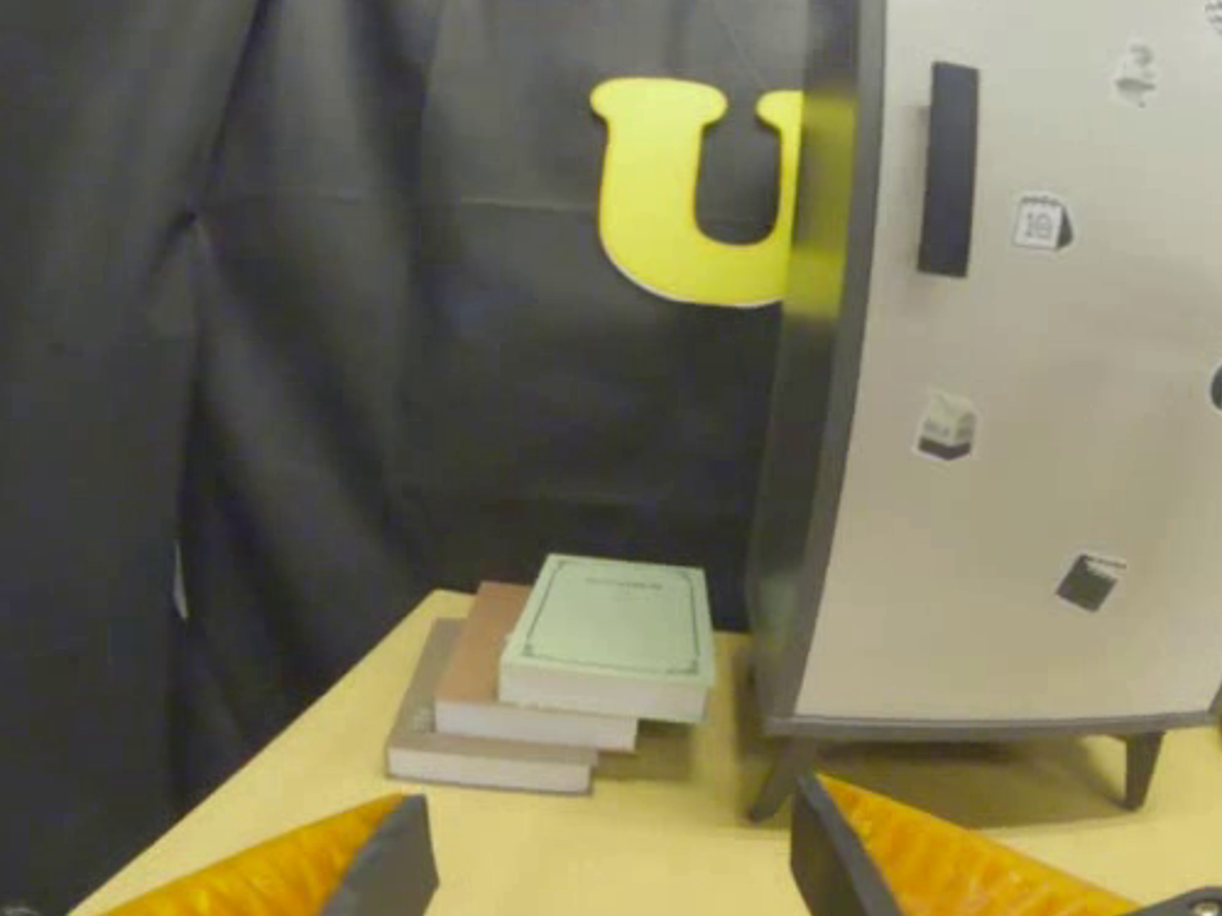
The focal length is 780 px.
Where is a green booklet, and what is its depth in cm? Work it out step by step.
Position in the image: (611, 642)
Edge pixels: (515, 628), (713, 648)
Span in the image = √((713 − 515)² + (648 − 628)²) = 199 px
Real span ≈ 17.9 cm
Distance = focal length × real span ÷ span in the image = 780 × 17.9 ÷ 199 = 70.2 cm
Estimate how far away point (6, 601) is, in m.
0.64
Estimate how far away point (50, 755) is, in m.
0.67
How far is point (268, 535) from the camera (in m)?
0.98
